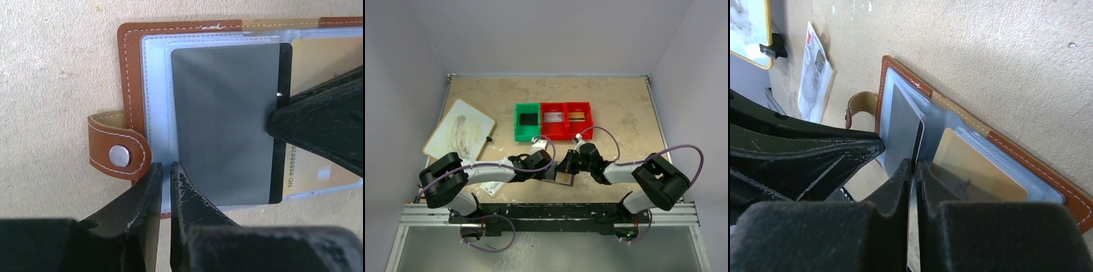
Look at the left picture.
Measured sideways from the fingers, the position of the grey card at x=223, y=125 is 0.029 m right.
The card holder at x=132, y=64 appears at a camera distance of 0.135 m.
Measured from the fingertips, the gold card at x=321, y=64 is 0.095 m away.
